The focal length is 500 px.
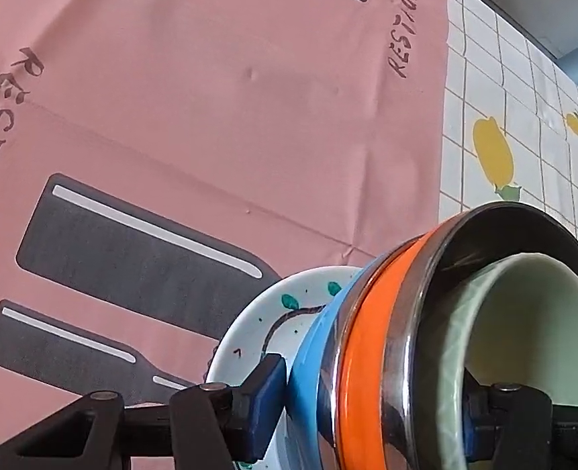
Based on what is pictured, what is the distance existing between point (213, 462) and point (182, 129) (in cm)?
18.1

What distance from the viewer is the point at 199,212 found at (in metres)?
0.220

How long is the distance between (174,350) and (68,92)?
12.3cm

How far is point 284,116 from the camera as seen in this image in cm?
26.1

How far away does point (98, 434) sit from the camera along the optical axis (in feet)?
0.265

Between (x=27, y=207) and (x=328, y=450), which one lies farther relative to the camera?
(x=27, y=207)

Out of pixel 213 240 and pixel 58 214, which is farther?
pixel 213 240

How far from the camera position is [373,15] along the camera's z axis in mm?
331

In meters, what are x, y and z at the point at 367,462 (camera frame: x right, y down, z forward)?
(0.015, 0.047, 0.096)

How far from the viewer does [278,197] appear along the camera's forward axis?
0.243 m

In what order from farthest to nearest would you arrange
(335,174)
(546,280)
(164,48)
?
1. (335,174)
2. (164,48)
3. (546,280)

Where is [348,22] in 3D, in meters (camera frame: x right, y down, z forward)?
(0.037, -0.143, 0.315)

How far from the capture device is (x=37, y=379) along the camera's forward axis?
165mm

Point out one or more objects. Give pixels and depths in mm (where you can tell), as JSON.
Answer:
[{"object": "orange-banded steel bowl", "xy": [366, 375], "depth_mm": 102}, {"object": "pale green ceramic bowl", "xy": [536, 328], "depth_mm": 151}, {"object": "white painted plate", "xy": [255, 328], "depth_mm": 194}, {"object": "blue bowl", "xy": [309, 375]}, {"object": "pink cloth placemat", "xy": [202, 66], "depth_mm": 246}]

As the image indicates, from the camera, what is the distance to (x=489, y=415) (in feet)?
0.320

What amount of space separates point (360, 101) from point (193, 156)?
0.119 metres

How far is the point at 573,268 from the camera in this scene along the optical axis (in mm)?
152
